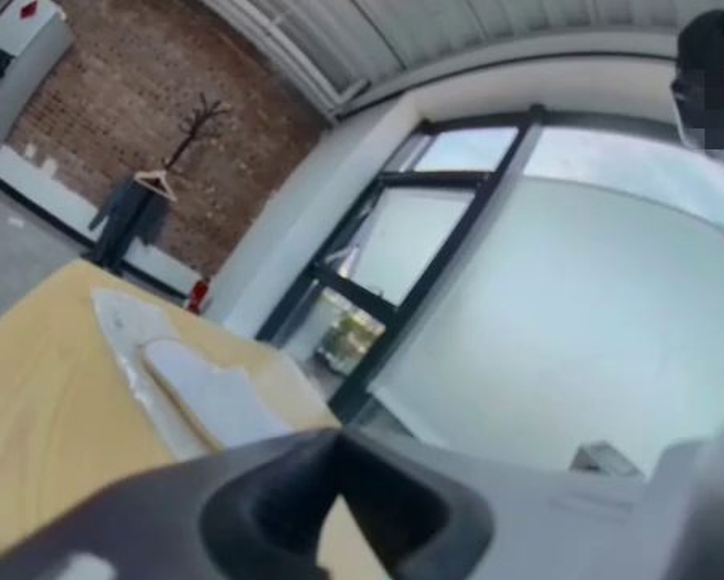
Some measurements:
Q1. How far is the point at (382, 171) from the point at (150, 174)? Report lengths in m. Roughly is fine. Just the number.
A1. 1.87

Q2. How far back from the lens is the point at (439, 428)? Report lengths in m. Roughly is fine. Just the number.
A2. 0.78

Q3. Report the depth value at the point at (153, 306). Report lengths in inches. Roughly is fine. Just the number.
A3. 16

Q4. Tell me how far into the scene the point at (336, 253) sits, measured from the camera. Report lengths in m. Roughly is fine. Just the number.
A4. 1.71

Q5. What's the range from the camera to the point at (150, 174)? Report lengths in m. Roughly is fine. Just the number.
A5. 1.44

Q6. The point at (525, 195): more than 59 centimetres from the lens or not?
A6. yes

